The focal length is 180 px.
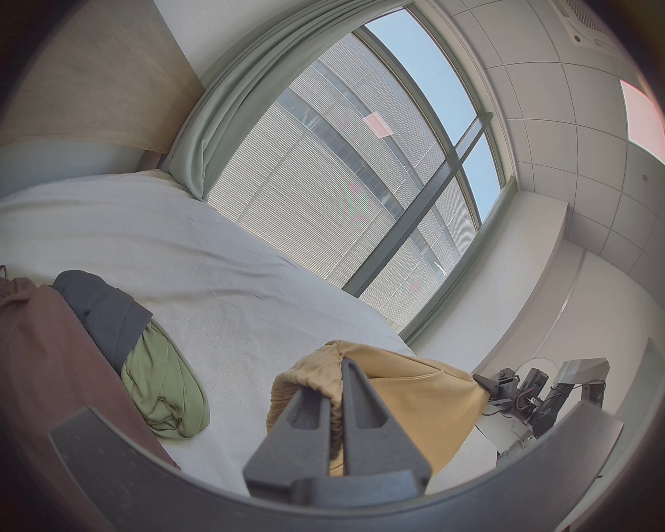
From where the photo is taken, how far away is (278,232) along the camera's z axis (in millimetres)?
1147

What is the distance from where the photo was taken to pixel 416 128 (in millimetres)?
1195

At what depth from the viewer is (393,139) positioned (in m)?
1.169

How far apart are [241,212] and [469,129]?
2.354 meters

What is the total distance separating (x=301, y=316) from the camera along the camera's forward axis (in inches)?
23.58

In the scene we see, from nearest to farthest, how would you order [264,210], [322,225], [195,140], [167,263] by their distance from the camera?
[167,263], [195,140], [264,210], [322,225]

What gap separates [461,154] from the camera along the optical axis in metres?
1.311

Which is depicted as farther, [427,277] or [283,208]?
[427,277]

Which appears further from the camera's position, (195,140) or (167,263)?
(195,140)

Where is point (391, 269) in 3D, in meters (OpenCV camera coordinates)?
(0.531, 0.030, 1.569)

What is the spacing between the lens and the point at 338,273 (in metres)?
1.492

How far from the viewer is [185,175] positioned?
0.657m

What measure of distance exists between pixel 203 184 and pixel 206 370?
36.74 inches

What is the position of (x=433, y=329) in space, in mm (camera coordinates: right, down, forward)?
(1163, 729, 1836)

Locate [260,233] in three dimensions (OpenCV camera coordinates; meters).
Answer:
(-0.463, -0.209, 1.103)

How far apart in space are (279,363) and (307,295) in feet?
1.501

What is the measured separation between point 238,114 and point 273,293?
87.6cm

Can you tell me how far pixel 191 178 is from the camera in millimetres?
684

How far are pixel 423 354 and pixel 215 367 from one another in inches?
84.31

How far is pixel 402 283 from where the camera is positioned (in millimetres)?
1702

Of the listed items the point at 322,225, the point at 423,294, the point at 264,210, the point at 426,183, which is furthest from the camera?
the point at 423,294

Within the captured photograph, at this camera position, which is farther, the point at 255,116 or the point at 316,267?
the point at 316,267

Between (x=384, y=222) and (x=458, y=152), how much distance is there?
1077 millimetres
